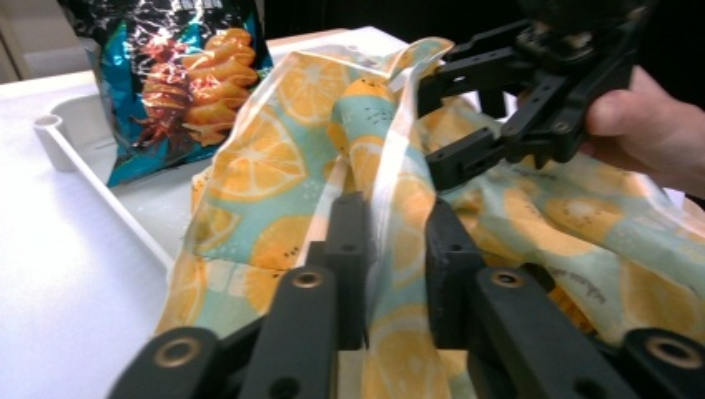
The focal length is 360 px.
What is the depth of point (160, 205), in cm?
24.9
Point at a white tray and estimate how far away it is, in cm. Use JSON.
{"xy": [150, 203], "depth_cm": 24.8}
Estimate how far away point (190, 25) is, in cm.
24.1
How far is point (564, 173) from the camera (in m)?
0.187
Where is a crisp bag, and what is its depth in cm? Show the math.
Position in the image: (180, 54)
Edge pixels: (101, 89), (265, 46)
Span in the image = sqrt((265 - 101)**2 + (89 - 46)**2) = 170 px
Real span ~ 11.6 cm
Depth = focal length * real span / span in the image = 360 * 11.6 / 170 = 24.6 cm
